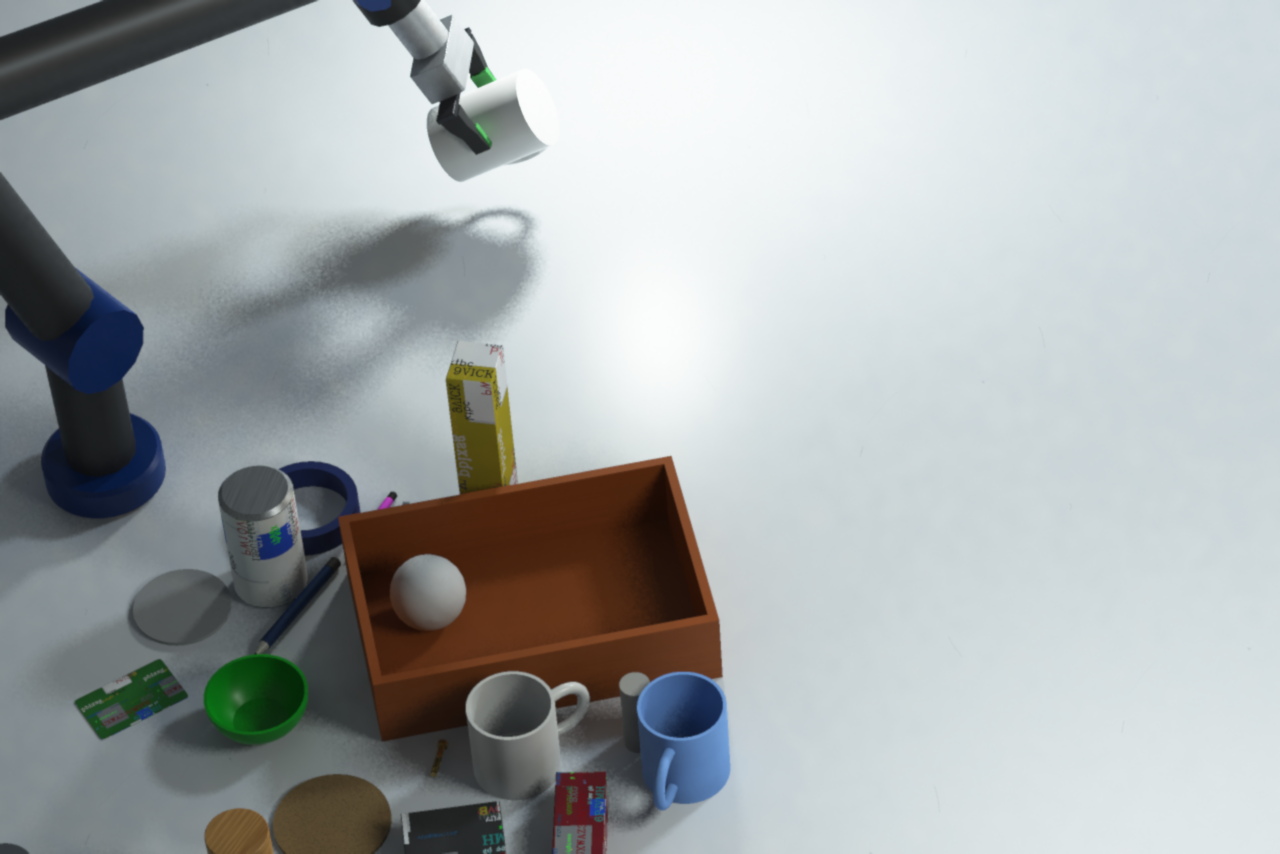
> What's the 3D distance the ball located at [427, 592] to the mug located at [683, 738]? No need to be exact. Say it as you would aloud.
One foot
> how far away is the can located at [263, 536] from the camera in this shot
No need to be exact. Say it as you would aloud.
Twelve feet
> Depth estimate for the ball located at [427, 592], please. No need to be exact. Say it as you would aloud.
Twelve feet
